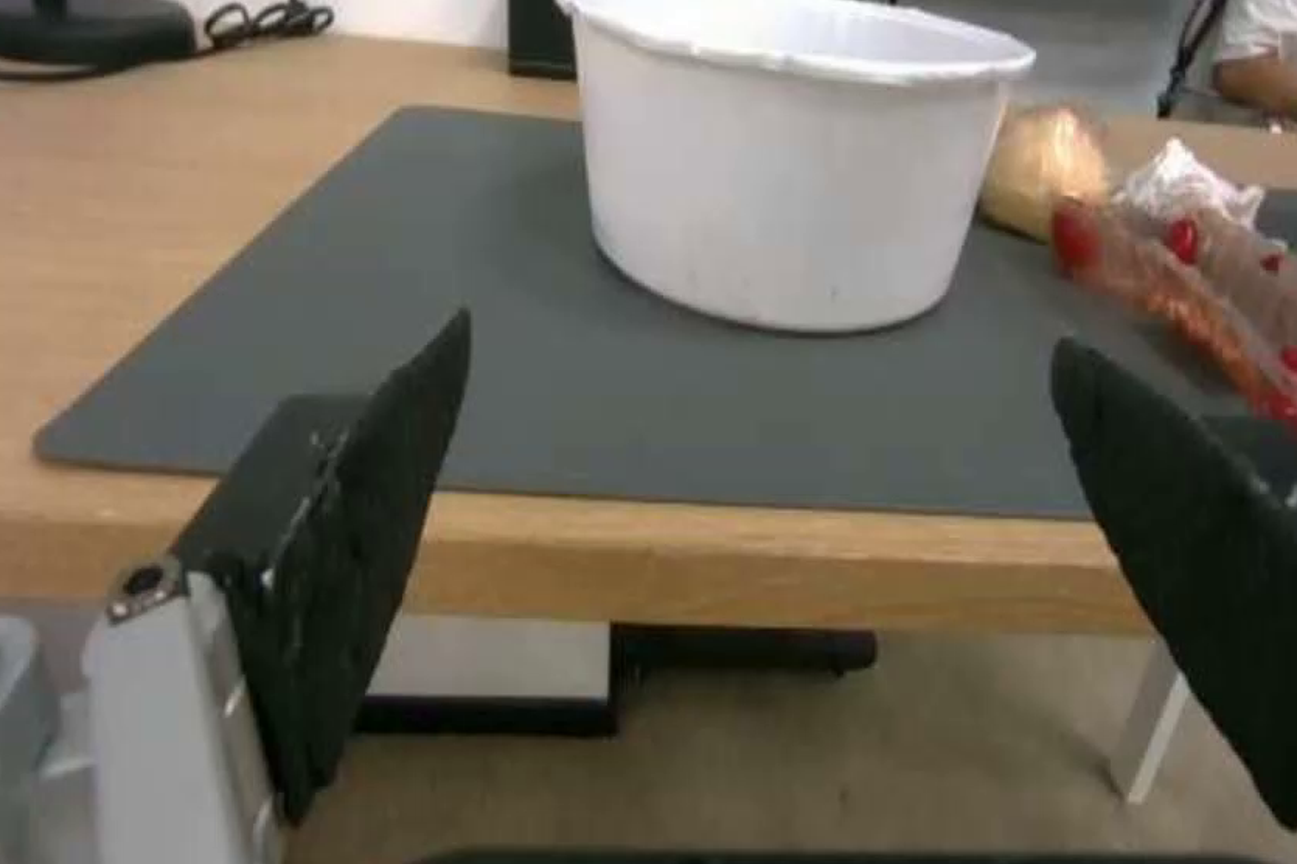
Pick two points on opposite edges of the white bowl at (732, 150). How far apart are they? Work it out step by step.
Physical span ~ 18.1 cm
Endpoints: (584, 127), (978, 190)
Apparent span = sqrt((978 - 584)**2 + (190 - 127)**2) = 399 px
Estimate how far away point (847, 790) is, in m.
1.155
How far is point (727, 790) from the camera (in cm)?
113.7
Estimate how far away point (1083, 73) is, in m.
3.050
